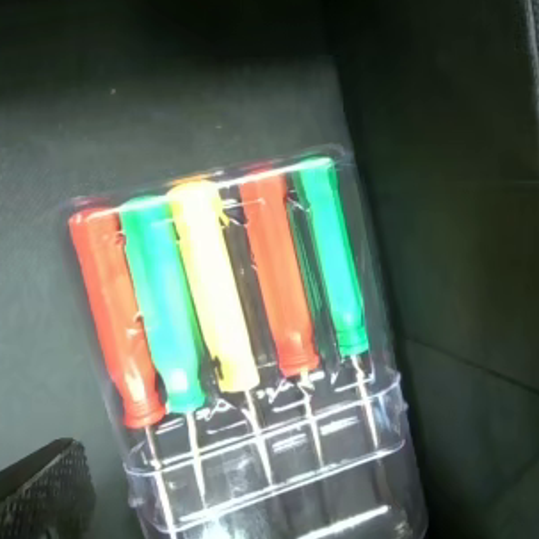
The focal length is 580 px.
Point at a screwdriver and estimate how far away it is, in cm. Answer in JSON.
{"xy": [148, 216], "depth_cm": 13.1}
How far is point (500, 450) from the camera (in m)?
0.123
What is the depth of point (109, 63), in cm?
13.8
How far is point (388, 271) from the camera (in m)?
0.156
